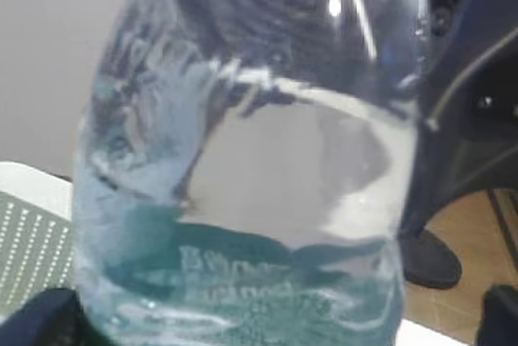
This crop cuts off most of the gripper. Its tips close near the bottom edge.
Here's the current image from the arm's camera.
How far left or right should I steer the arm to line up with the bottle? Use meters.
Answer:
0.005 to the left
